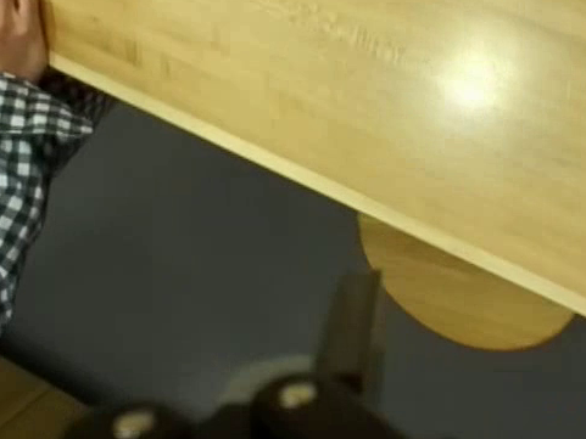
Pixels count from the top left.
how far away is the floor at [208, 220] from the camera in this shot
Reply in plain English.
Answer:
The floor at [208, 220] has a depth from the camera of 95.1 in.
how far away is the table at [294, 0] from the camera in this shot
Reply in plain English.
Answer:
The table at [294, 0] has a depth from the camera of 28.1 in.
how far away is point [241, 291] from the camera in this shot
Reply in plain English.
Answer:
Point [241, 291] has a depth from the camera of 97.9 in.
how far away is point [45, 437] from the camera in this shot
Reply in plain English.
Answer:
Point [45, 437] has a depth from the camera of 116.0 in.
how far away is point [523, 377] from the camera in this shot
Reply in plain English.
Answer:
Point [523, 377] has a depth from the camera of 82.2 in.
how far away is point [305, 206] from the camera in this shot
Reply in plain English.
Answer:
Point [305, 206] has a depth from the camera of 86.5 in.
